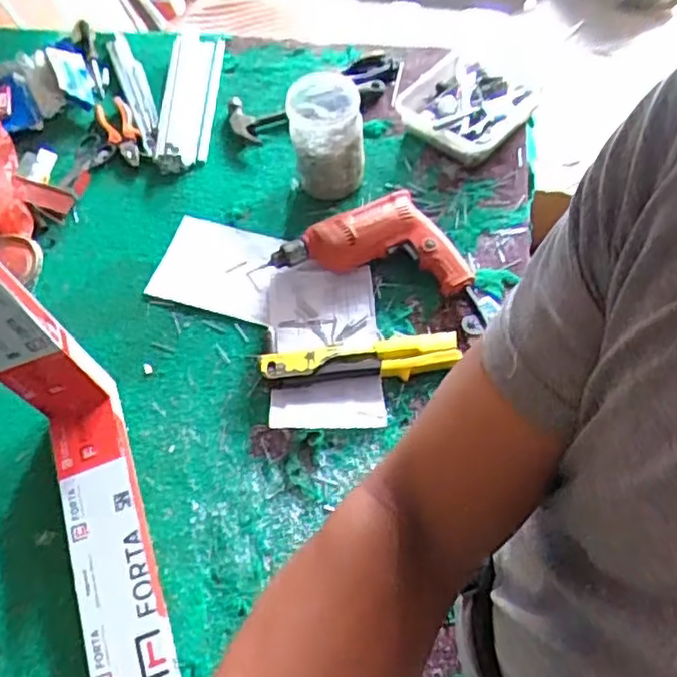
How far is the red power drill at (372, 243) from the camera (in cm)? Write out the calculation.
Edges: (282, 246), (473, 280)
True size parallel to the image plane ≈ 26.4 cm
Apparent size = √((473 - 282)² + (280 - 246)²) = 194 px
Focal length ≈ 680 px
Distance = focal length × true size / apparent size = 680 × 26.4 / 194 = 92.5 cm
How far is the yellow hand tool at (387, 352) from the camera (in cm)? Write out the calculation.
Edges: (259, 367), (461, 353)
True size parallel to the image plane ≈ 25.4 cm
Apparent size = √((461 - 259)² + (367 - 353)²) = 202 px
Distance = focal length × true size / apparent size = 680 × 25.4 / 202 = 85.5 cm
